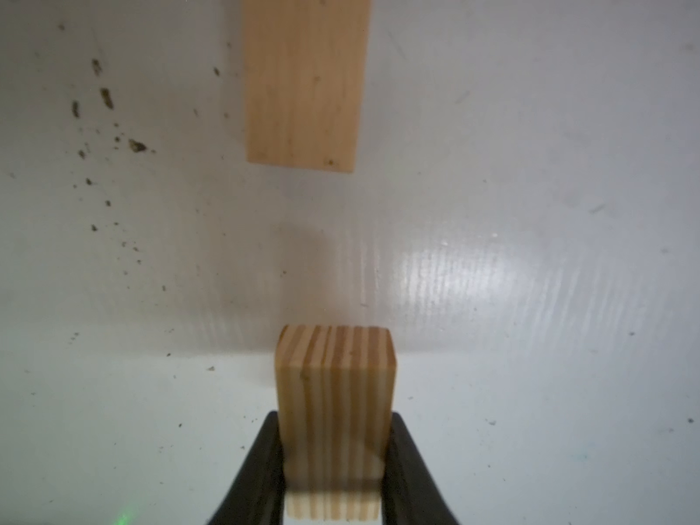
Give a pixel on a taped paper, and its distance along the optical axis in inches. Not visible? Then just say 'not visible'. not visible
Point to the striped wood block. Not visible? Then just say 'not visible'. (336, 364)
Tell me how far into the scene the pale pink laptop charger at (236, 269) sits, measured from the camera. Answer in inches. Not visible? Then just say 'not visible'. not visible
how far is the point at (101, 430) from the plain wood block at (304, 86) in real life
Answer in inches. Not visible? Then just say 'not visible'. 6.4 inches
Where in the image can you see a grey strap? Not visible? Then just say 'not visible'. not visible
